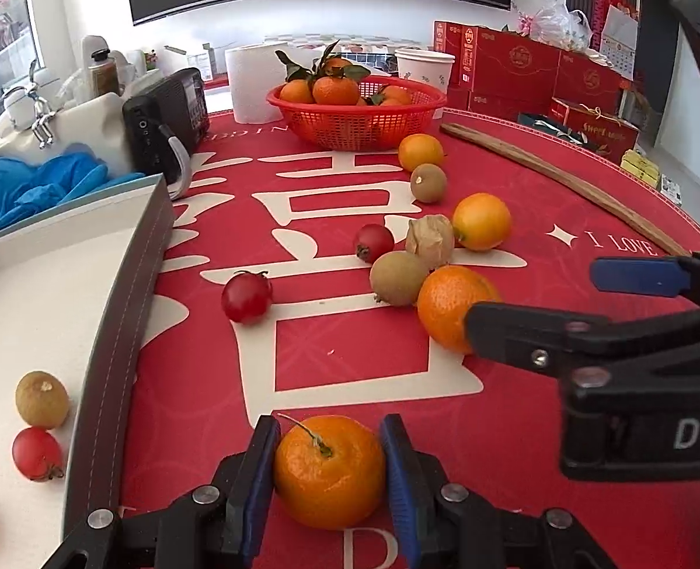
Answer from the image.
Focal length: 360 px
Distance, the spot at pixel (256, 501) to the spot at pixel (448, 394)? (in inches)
That's roughly 3.5 in.
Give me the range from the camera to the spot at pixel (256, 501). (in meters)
That's 0.071 m.
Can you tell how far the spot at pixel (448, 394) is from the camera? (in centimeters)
Its depth is about 13.6 cm.
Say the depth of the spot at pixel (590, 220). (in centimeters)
It's 24.7 cm away.
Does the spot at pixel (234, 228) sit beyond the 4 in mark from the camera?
Yes
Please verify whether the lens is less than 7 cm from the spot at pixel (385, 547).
No
